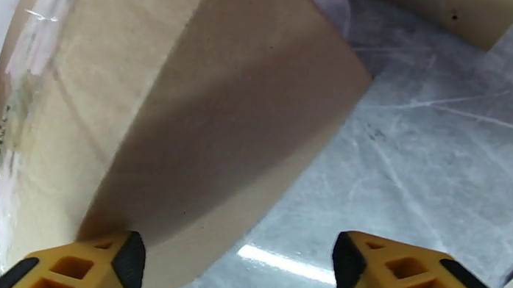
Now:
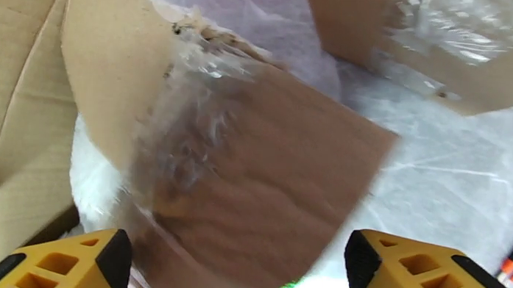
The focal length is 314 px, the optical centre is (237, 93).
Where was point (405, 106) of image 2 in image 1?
[421, 37]
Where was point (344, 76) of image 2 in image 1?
[355, 5]
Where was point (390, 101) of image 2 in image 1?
[405, 30]
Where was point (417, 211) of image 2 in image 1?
[435, 161]
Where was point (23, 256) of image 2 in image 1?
on the gripper
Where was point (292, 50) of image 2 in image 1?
out of view
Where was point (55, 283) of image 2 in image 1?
on the gripper
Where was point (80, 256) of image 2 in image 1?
on the gripper
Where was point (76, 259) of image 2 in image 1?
on the gripper
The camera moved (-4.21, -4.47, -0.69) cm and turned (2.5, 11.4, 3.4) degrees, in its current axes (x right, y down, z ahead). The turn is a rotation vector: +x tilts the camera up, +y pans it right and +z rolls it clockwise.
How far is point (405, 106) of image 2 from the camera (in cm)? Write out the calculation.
Same point in image 1: (421, 37)
Lens distortion: too large to triangulate
Depth by eye ≈ 20.6 cm
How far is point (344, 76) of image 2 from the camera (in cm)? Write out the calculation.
Same point in image 1: (355, 5)
Lens distortion: too large to triangulate
Depth by eye ≈ 22.4 cm
